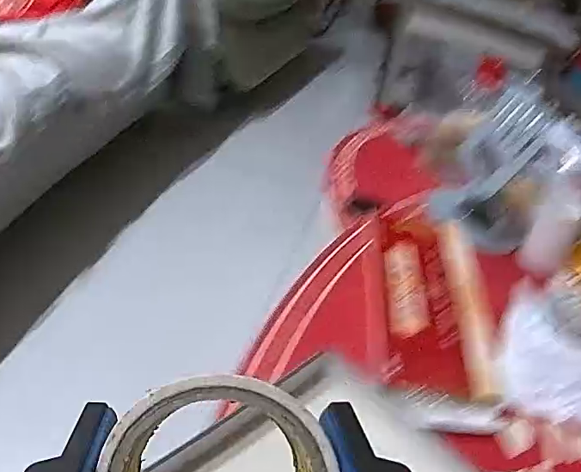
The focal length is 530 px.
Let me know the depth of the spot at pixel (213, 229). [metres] 1.327 metres from the camera.
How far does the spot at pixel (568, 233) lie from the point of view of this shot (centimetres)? The depth is 60.6 centimetres.
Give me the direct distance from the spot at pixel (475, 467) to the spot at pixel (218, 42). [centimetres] Roughly 142.8 centimetres in a straight line.
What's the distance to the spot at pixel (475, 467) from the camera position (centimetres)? Somewhere near 41.6 centimetres.
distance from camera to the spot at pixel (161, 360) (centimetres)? About 98.1 centimetres.
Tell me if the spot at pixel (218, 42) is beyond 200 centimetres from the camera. no
